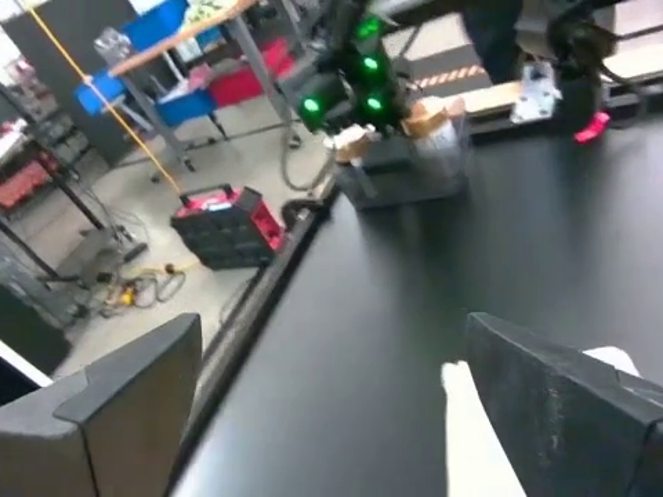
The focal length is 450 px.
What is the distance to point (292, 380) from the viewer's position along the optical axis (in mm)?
510

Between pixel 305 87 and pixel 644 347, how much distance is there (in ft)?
1.385

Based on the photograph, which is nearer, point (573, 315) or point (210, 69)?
point (573, 315)

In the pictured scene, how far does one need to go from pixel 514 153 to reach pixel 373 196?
7.99 inches

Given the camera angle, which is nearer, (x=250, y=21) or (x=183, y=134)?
(x=250, y=21)

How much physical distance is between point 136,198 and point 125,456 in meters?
4.195

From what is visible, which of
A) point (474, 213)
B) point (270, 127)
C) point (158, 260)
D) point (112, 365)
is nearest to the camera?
point (112, 365)

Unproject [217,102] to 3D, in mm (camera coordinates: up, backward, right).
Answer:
(1095, -3307, -861)

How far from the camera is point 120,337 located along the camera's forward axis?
234.6 cm

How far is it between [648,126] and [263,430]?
582 millimetres

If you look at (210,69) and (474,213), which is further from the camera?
(210,69)

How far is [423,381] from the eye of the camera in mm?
441

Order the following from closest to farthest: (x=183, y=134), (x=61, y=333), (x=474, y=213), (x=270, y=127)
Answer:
(x=474, y=213) → (x=61, y=333) → (x=270, y=127) → (x=183, y=134)

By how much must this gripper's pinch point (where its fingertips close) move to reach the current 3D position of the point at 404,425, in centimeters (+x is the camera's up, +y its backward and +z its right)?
(-14.3, -30.4, 6.5)

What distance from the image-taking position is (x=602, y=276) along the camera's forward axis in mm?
448

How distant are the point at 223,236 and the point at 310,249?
159.3cm

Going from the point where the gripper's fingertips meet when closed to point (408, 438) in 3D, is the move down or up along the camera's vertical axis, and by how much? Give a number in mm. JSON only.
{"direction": "down", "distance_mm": 149}

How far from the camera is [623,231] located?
47.7 centimetres

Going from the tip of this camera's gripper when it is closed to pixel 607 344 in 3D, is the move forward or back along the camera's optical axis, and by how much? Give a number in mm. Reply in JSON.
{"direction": "forward", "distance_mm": 288}

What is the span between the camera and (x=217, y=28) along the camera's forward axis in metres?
3.473

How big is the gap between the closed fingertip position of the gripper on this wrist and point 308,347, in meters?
0.441

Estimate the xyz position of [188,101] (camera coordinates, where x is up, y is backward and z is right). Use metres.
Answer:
(1.118, -3.324, -1.090)

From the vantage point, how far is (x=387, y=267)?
585 millimetres

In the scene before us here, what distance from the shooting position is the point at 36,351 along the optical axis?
2.255m

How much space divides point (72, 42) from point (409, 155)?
4281mm

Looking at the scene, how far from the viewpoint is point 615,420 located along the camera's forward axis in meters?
0.066

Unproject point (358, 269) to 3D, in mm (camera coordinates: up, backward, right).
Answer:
(-29, -607, 34)
